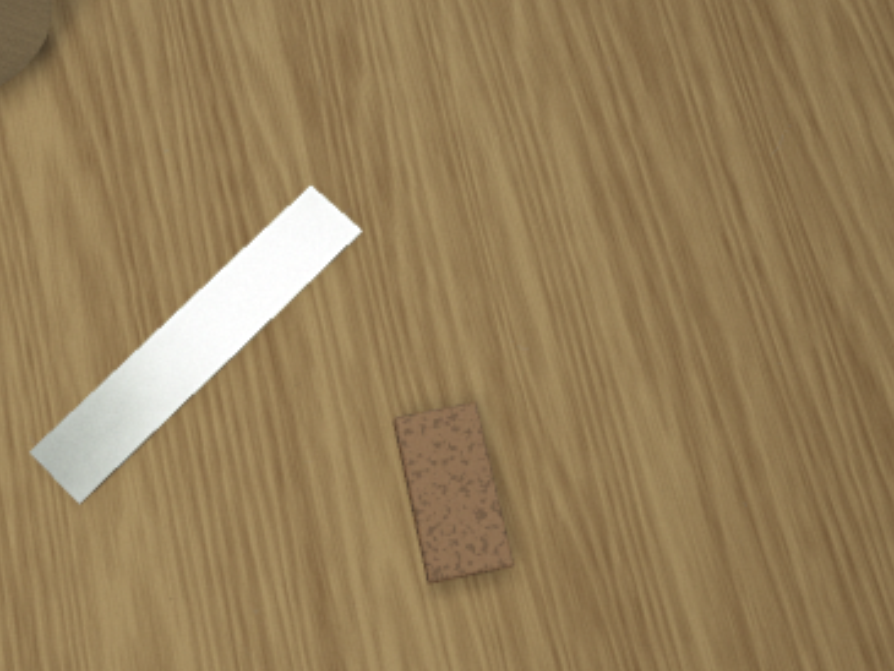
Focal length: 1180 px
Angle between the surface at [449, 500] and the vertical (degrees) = 90
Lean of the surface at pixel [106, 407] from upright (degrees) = 90
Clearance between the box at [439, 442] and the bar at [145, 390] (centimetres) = 6.8
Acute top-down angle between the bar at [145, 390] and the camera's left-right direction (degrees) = 48
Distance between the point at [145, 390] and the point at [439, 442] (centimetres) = 12.3
